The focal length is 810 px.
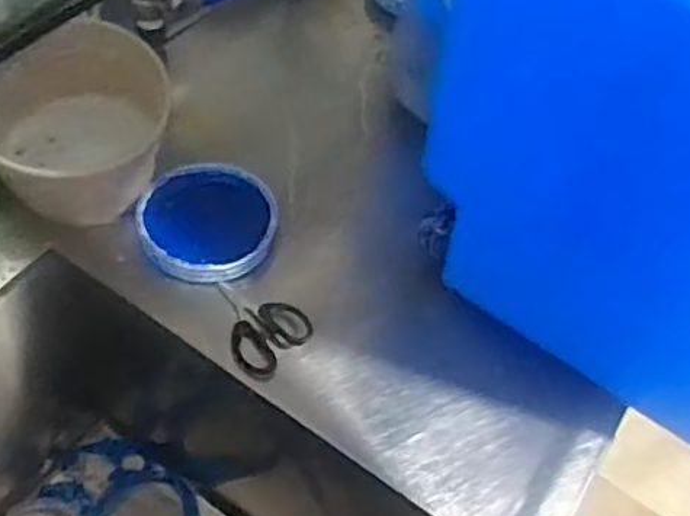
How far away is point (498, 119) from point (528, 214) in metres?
0.074

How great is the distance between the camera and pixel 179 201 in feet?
2.420

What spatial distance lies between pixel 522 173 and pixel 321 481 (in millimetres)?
419

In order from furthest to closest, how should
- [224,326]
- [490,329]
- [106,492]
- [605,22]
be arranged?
[106,492] → [490,329] → [224,326] → [605,22]

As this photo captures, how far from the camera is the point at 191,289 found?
696 mm

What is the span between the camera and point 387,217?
0.896m

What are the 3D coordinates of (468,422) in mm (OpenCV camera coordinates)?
(100, 133, 666)

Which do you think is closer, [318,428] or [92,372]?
[318,428]

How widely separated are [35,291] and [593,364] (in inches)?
24.57

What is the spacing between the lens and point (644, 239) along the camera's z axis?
518 millimetres

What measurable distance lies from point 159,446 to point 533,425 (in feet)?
1.648

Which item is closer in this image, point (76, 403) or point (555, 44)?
point (555, 44)

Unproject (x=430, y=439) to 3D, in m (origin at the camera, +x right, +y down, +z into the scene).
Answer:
(0.068, 0.145, 0.654)

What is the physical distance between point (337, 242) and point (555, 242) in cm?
40.4

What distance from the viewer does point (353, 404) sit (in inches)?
26.18

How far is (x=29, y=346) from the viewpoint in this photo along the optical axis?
925 mm

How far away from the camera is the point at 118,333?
98.3 cm

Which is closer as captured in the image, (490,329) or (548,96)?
(548,96)

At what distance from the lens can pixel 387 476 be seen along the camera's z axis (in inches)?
24.78

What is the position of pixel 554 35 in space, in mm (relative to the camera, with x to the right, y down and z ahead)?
(122, -130, 479)

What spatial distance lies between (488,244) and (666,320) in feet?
0.458

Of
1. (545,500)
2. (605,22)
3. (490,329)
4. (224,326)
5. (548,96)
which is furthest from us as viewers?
(490,329)

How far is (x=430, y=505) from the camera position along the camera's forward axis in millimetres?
617
